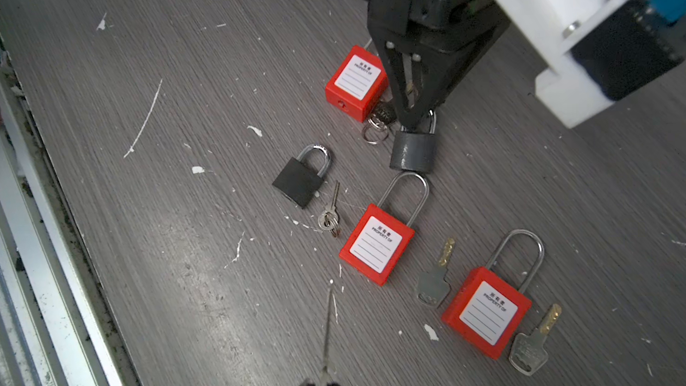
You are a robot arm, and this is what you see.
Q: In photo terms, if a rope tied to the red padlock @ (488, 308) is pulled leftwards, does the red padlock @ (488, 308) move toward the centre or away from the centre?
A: toward the centre
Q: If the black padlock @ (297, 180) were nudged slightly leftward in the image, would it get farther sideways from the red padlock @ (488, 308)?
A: yes
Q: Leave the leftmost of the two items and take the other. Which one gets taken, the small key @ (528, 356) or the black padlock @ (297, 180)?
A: the small key
